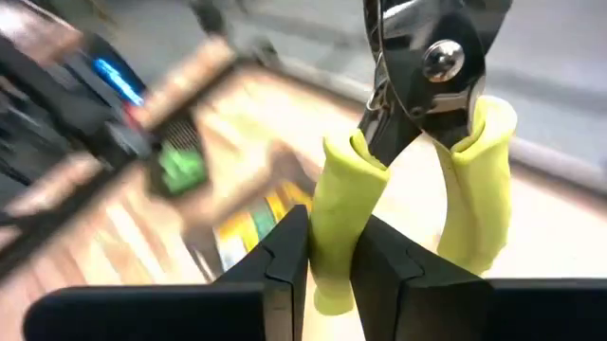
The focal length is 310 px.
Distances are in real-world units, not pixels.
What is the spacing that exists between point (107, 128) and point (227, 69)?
11.66 inches

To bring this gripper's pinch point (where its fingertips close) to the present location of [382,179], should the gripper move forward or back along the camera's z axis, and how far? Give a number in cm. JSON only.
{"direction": "back", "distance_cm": 3.3}

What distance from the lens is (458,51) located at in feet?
0.213

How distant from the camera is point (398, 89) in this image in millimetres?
70

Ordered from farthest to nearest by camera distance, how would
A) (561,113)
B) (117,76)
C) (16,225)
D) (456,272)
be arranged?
(117,76) > (561,113) > (16,225) > (456,272)

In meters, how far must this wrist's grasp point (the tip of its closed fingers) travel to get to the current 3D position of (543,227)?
0.392

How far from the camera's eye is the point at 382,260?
0.073 meters

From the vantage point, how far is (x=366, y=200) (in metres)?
0.079

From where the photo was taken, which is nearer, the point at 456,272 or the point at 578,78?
the point at 456,272

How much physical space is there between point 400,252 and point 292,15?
2481 mm

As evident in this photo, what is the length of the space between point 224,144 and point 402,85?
57.3cm

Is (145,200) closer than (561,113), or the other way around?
(145,200)

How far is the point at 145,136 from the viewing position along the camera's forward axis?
2.160 feet

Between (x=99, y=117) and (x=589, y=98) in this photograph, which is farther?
(x=589, y=98)

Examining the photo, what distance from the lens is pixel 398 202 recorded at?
445 millimetres

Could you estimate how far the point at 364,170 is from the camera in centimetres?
7.5

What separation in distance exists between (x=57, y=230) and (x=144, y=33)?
3075mm

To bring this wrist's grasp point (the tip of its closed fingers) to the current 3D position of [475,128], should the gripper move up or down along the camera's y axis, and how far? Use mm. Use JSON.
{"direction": "up", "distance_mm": 28}

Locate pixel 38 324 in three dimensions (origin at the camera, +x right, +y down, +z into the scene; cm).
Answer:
(-3.1, 1.8, 3.6)

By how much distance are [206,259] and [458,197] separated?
1.493ft

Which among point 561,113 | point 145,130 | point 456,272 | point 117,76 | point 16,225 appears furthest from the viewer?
point 117,76

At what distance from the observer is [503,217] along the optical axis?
3.31 inches

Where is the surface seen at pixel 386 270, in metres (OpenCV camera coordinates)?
(0.019, 0.023, 0.071)

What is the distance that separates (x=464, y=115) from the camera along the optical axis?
2.80 inches

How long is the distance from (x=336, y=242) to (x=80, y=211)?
2.290 ft

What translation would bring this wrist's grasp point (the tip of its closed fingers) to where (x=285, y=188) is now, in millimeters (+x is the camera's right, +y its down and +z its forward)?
(-38, 15, 394)

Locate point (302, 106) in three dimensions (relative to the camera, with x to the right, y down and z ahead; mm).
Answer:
(0, -123, 615)
